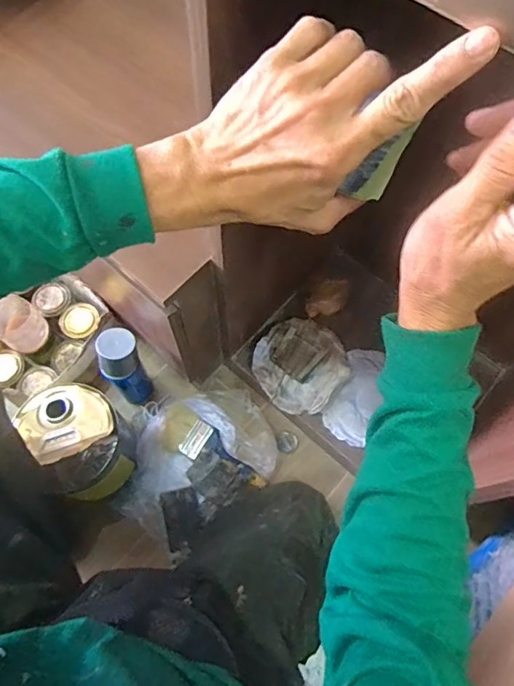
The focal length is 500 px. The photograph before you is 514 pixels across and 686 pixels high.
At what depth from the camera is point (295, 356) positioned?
95.9 cm

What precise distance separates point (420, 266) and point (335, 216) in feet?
0.224

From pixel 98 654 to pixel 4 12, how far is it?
0.980 m

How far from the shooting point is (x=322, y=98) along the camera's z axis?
0.265m

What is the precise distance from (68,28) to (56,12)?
0.115 feet

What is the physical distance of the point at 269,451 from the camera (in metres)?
0.953

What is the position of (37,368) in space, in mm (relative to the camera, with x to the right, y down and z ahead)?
(-425, 50, 971)

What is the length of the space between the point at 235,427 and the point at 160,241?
16.86 inches

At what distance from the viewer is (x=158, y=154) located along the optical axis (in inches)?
11.70

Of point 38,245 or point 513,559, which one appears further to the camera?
point 513,559

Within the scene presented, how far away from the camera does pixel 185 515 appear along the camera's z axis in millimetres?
908

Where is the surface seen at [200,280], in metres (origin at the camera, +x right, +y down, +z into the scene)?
(-0.077, -0.086, 0.686)

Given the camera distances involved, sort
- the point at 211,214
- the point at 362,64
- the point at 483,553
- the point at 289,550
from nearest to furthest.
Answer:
the point at 362,64 → the point at 211,214 → the point at 289,550 → the point at 483,553

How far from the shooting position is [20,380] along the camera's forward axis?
3.114 ft

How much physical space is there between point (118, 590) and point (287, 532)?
0.279m

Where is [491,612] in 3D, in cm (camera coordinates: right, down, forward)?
(34.6, 39.9, 74.3)

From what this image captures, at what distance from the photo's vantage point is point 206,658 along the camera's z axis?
0.507m

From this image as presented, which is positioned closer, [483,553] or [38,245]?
[38,245]

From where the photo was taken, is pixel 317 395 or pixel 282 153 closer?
pixel 282 153

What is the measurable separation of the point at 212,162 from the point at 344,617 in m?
0.323

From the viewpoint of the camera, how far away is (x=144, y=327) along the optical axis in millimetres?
890

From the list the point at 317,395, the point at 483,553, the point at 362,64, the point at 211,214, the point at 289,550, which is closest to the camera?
the point at 362,64

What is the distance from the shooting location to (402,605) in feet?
1.083
